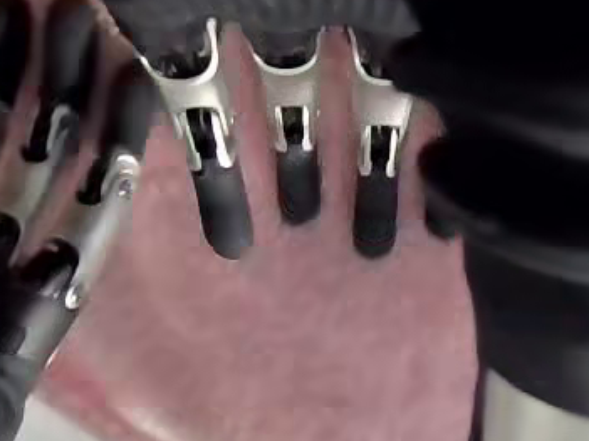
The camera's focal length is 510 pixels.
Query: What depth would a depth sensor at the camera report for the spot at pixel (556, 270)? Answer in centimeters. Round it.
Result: That's 6 centimetres.
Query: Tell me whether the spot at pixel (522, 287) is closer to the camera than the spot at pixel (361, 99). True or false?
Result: True.
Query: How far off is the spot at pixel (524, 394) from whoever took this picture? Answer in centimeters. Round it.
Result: The depth is 8 centimetres.
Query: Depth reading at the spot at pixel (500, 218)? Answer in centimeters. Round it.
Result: Looks like 7 centimetres.
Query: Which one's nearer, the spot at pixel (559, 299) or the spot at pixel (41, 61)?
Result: The spot at pixel (559, 299) is in front.
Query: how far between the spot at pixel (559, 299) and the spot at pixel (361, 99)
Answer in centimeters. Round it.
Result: Around 10 centimetres, point to point.
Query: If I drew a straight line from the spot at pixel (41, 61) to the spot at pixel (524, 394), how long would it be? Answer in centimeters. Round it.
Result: 18 centimetres
